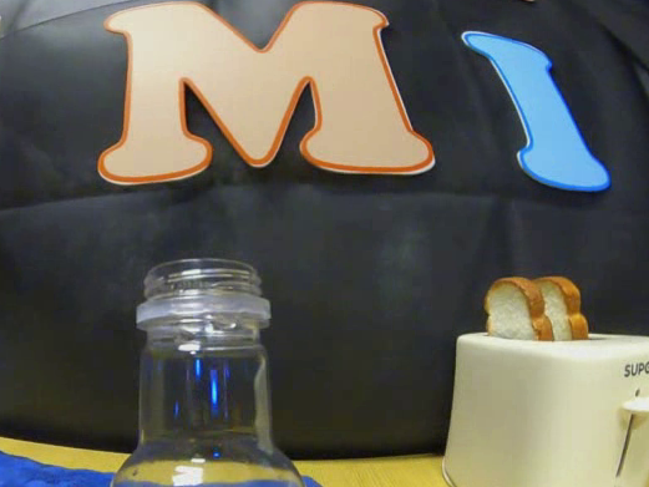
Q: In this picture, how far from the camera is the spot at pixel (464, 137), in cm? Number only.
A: 51.3
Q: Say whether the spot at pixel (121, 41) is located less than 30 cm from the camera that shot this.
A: no
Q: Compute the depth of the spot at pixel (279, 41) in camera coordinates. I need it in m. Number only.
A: 0.498
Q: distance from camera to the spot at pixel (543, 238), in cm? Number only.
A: 50.7
